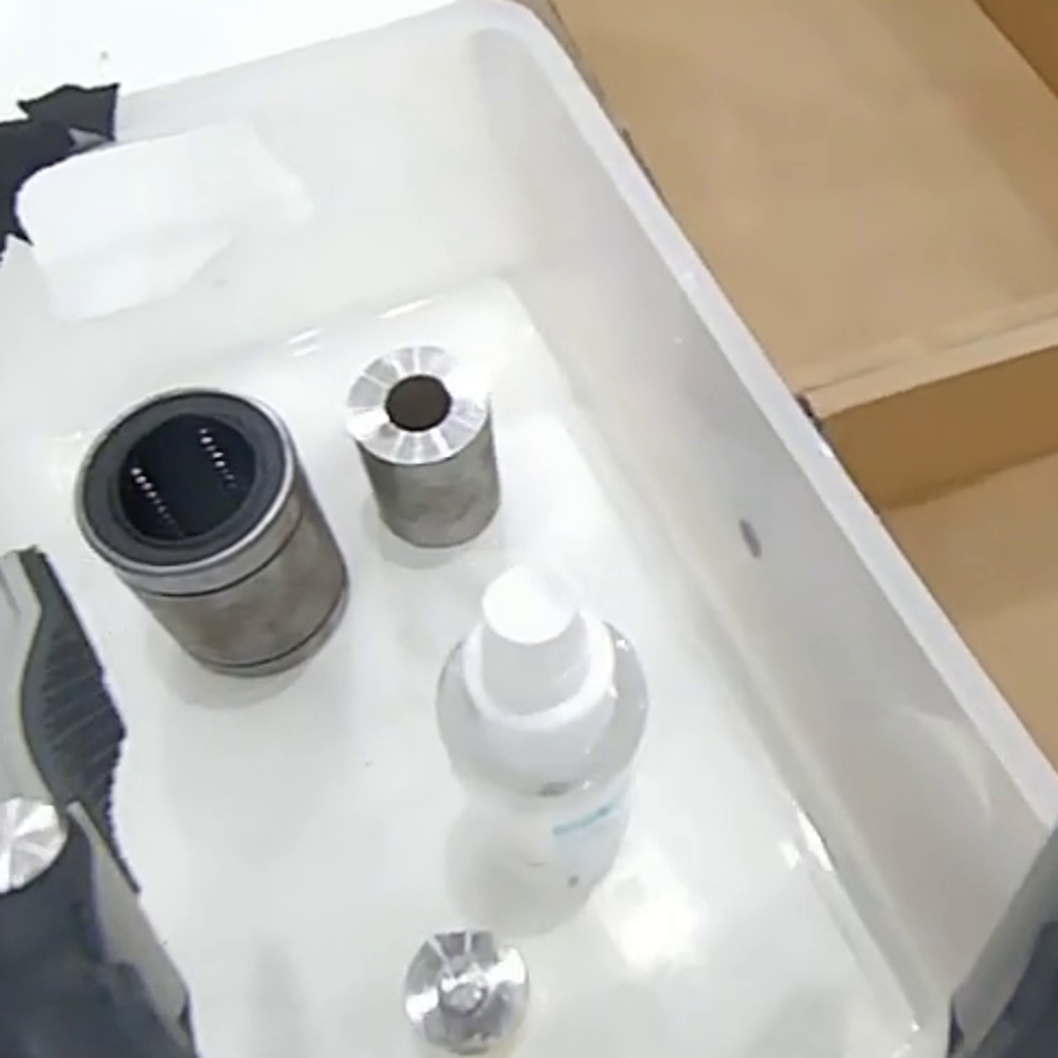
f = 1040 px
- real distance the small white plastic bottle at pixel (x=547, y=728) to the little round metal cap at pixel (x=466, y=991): 7.6 cm
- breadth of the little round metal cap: 2.5 cm
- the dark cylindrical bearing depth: 23.3 cm
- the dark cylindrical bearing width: 4.6 cm
